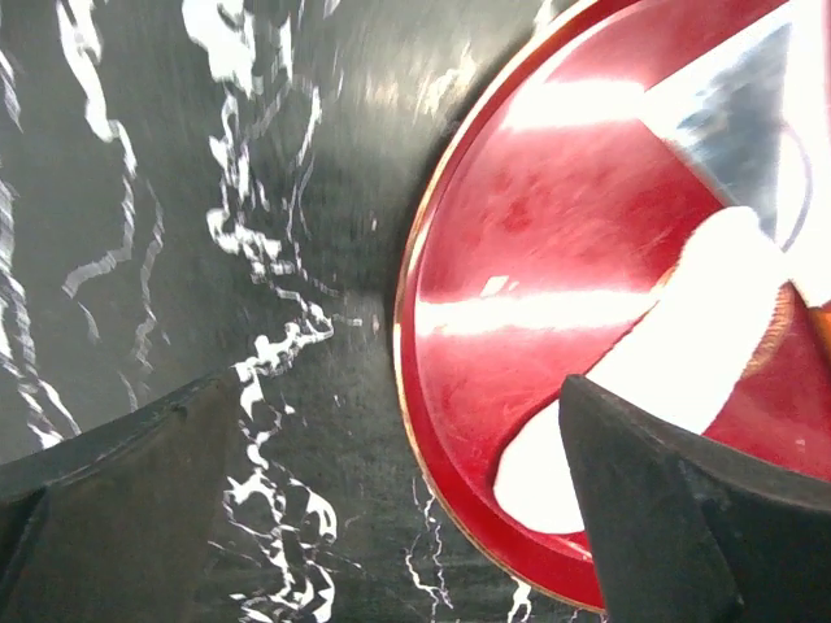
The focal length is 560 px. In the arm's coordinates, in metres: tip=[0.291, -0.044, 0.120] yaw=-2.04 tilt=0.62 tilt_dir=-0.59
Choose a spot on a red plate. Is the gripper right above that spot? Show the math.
Red plate: pixel (562, 208)
Going straight down, the gripper lands at: (379, 296)
Offset right in the picture ≈ 0.079 m
Offset up in the picture ≈ 0.039 m
Picture right, in the arm's axes = (cos(yaw), sin(yaw)) = (cos(-2.04), sin(-2.04)) = (-0.452, -0.892)
Picture up, in the arm's axes = (-sin(yaw), cos(yaw)) = (0.892, -0.452)
Move = offset right * picture right + offset up * picture up = 0.079 * (-0.452, -0.892) + 0.039 * (0.892, -0.452) = (-0.001, -0.088) m
Target = tip + move = (0.291, -0.044) + (-0.001, -0.088) = (0.290, -0.132) m
Length of the move = sqrt((-0.001)^2 + (-0.088)^2) = 0.088 m
Lined up (within 0.02 m)? 0.088 >= 0.02, so no
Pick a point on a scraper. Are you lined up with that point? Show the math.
Scraper: pixel (742, 109)
Going straight down, the gripper lands at: (379, 296)
Offset right in the picture ≈ 0.153 m
Offset up in the picture ≈ 0.080 m
Picture right, in the arm's axes = (cos(yaw), sin(yaw)) = (cos(-2.04), sin(-2.04)) = (-0.452, -0.892)
Picture up, in the arm's axes = (-sin(yaw), cos(yaw)) = (0.892, -0.452)
Move = offset right * picture right + offset up * picture up = 0.153 * (-0.452, -0.892) + 0.080 * (0.892, -0.452) = (0.002, -0.173) m
Target = tip + move = (0.291, -0.044) + (0.002, -0.173) = (0.293, -0.217) m
Length of the move = sqrt(0.002^2 + (-0.173)^2) = 0.173 m
Lined up (within 0.02 m)? 0.173 >= 0.02, so no
